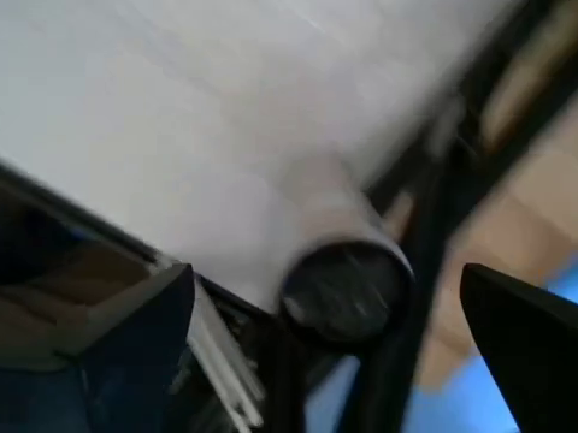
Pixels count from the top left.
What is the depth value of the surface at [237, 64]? 26.9 centimeters
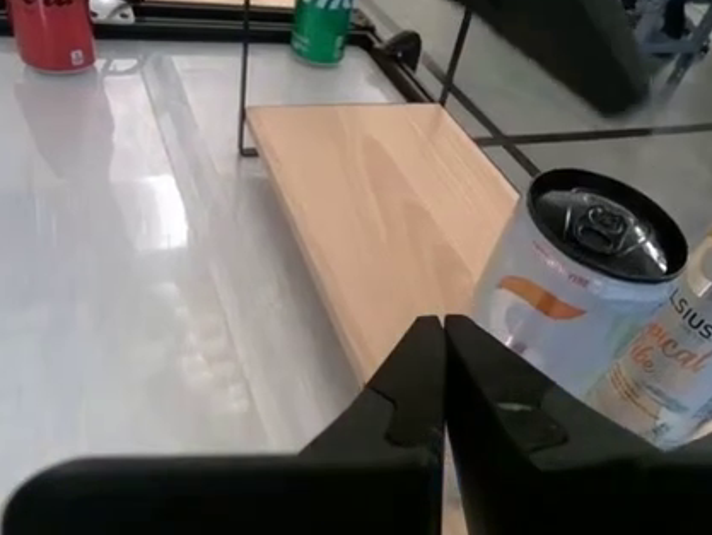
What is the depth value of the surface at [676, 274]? 16.4 centimeters
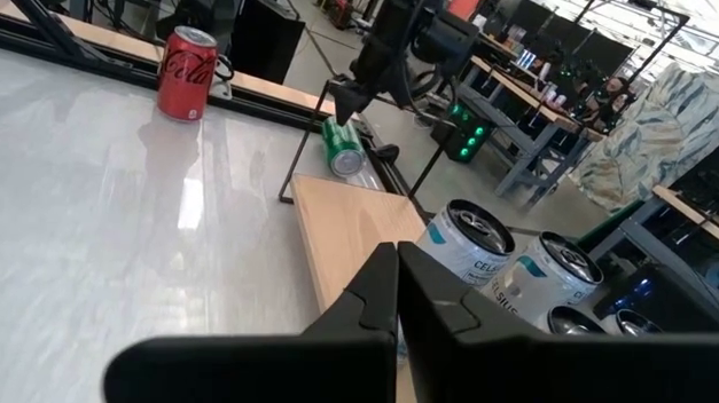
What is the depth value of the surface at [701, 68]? 351.7 centimeters
